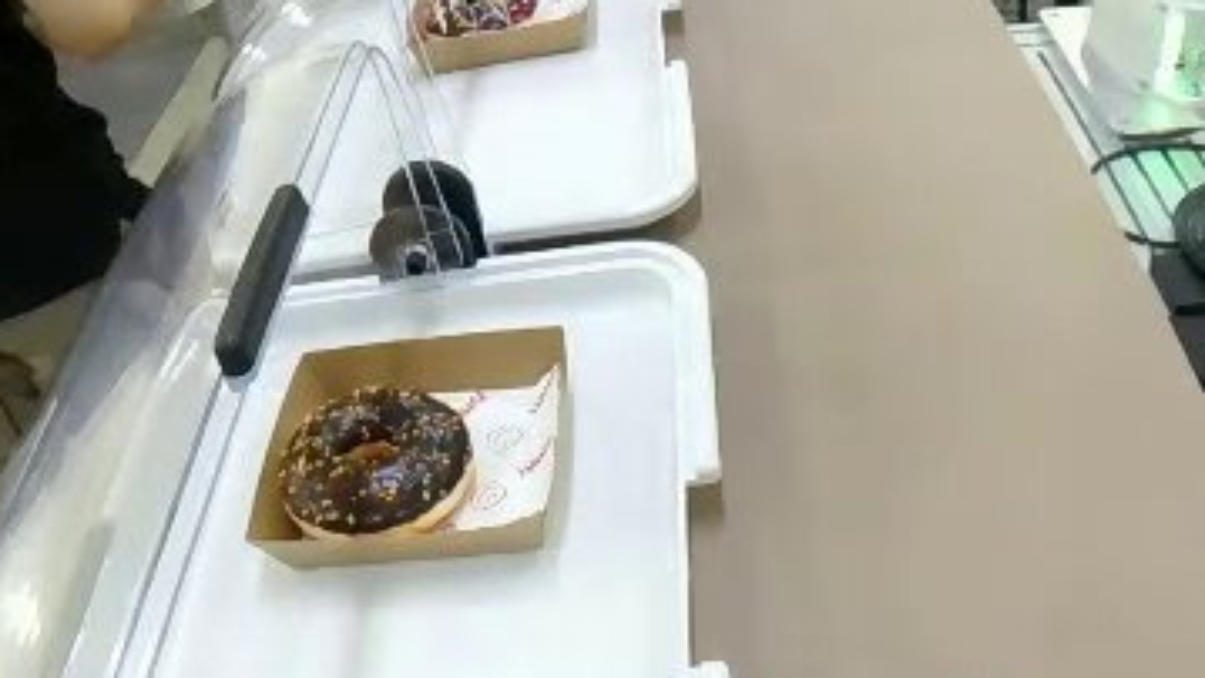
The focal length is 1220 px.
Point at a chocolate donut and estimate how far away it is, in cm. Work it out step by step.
Location: (377, 468)
Edges: (283, 461), (471, 461)
Size in pixels = 471 - 283 = 188 px
Real size: about 9.1 cm
Depth = focal length * real size / size in pixels = 1220 * 9.1 / 188 = 59.1 cm
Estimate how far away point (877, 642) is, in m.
0.48
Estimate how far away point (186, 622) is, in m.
0.56
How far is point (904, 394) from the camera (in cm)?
57.4
